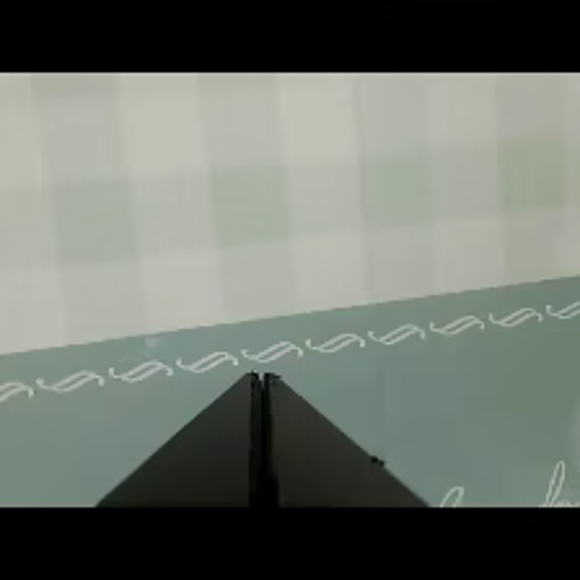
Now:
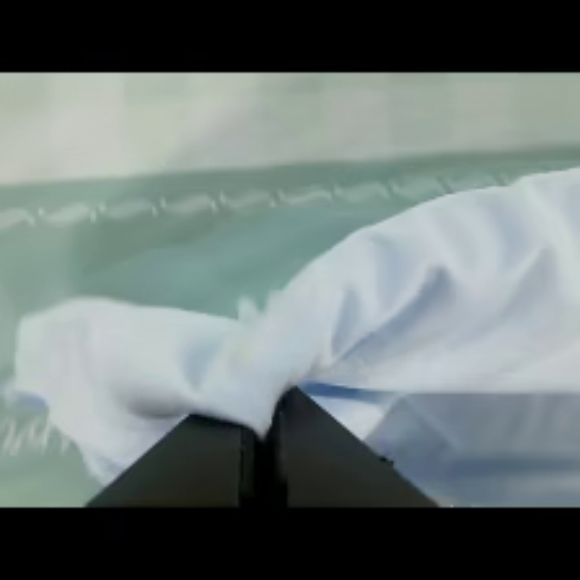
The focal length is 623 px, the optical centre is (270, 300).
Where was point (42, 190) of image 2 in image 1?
out of view
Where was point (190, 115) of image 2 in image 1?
[127, 263]
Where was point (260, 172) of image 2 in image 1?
[210, 321]
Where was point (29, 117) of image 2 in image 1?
out of view
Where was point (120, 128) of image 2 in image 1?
[47, 283]
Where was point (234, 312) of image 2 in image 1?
hidden
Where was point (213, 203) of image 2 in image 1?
[159, 360]
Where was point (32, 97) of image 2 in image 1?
out of view
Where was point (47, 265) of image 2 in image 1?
out of view
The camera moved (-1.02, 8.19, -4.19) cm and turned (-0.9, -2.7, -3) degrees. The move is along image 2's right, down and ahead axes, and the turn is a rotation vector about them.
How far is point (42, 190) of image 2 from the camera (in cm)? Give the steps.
In image 1: out of view, so can't triangulate
Depth by eye: about 36.3 cm
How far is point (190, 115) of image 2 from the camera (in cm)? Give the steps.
In image 1: (127, 263)
Lens distortion: small
Corrected for the turn = (127, 263) rotated by (0.9, 2.7, 3) degrees = (160, 247)
Disparity in y = 247 - 115 = 132 px
Pixels from centre = 247 - 300 = -53 px
Depth = (focal length * move down - pixels from centre * move ahead) / disparity = (623 * 8.19 - (-53) * (-4.19)) / 132 = (5102.37 - 222.07) / 132 = 4880.3 / 132 = 37.0 cm
